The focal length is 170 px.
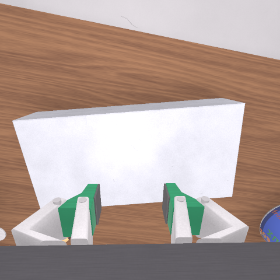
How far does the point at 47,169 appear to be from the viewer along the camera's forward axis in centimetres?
14.8

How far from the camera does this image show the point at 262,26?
0.155 m

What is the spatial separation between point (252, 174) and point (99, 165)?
17.5 centimetres

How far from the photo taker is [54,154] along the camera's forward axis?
0.472 feet

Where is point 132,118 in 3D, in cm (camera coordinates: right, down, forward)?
(-0.7, -1.7, 13.7)

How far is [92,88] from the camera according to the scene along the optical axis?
0.539 ft

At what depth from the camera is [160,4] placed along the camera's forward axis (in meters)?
0.146

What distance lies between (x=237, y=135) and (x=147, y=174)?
82 millimetres

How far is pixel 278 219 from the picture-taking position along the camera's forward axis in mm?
207

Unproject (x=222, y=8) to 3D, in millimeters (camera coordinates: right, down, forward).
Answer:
(69, -111, 149)

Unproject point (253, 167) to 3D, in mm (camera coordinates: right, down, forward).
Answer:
(129, 31, 201)

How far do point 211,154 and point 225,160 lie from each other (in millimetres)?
15

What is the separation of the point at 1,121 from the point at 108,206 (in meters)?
0.147

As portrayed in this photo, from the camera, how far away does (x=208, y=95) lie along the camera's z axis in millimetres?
172

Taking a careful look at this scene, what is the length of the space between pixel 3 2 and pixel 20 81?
61 mm

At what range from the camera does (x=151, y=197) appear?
163 mm

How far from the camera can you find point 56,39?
0.149 m

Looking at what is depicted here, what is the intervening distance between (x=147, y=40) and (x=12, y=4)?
0.115 meters
